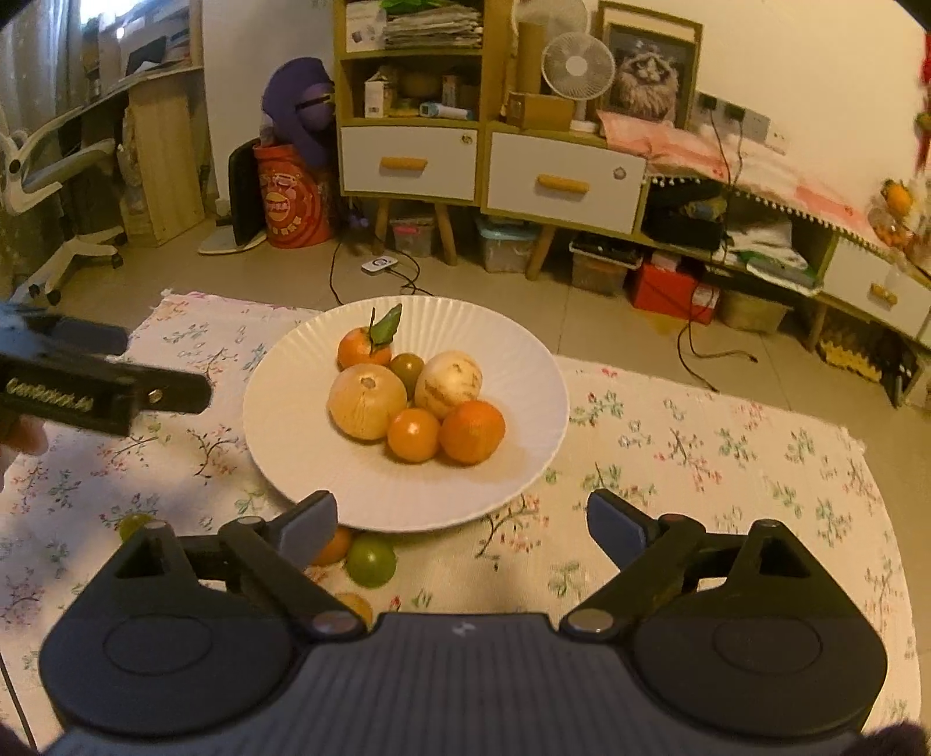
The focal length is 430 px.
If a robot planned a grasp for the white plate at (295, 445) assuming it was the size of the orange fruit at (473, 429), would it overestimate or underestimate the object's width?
underestimate
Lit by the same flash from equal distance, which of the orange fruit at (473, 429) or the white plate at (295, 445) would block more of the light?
the white plate
